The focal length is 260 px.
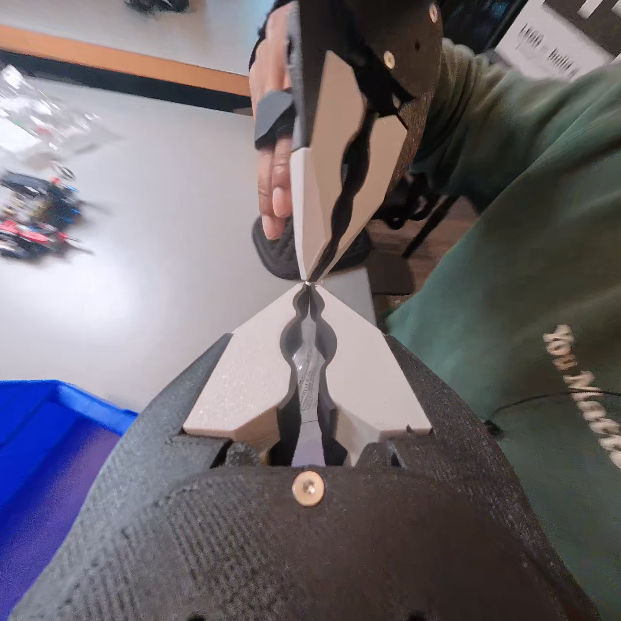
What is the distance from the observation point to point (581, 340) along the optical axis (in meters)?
0.213

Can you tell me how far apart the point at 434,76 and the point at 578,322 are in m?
0.220

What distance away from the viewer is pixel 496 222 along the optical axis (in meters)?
0.287

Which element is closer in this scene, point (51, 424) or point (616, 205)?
point (616, 205)

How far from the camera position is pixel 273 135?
0.140 metres

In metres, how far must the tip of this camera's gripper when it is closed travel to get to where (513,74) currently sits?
0.367

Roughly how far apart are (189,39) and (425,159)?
0.512 m

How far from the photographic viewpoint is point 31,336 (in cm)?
28.3

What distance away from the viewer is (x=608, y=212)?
21.6 cm

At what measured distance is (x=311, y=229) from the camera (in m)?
0.134

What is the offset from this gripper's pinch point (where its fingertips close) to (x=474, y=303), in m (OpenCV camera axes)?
(0.184, 0.007, 0.140)

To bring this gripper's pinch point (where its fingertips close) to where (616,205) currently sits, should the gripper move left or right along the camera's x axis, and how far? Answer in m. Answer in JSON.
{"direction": "right", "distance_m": 0.249}

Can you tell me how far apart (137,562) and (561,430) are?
30.0cm

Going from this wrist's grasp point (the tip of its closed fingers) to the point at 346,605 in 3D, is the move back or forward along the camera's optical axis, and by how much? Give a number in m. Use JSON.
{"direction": "back", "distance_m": 0.115}

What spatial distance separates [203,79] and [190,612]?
658 mm

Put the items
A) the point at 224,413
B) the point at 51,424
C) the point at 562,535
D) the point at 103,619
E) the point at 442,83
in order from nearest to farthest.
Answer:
the point at 103,619 < the point at 224,413 < the point at 562,535 < the point at 51,424 < the point at 442,83

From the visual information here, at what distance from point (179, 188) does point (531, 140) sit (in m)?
0.466

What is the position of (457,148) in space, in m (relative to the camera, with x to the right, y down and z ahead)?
(0.183, -0.202, 0.324)

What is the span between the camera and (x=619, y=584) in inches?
7.29

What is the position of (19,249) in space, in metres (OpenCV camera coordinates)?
(-0.339, -0.071, 0.304)

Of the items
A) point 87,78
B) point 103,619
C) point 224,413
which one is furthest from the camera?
point 87,78

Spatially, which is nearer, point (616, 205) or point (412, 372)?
point (412, 372)

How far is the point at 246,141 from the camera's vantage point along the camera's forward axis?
1.620ft

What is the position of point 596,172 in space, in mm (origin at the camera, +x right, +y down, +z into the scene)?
(247, -119, 225)

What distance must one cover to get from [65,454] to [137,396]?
0.071 meters

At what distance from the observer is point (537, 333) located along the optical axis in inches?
9.38
